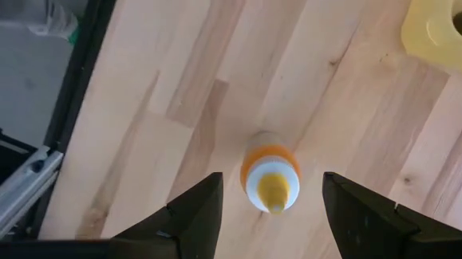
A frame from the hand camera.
Prompt: How far is the bigger yellow bottle seen at (270, 167) beyond where the jaws currently end, along the gripper axis in inches?
Response: 0.8

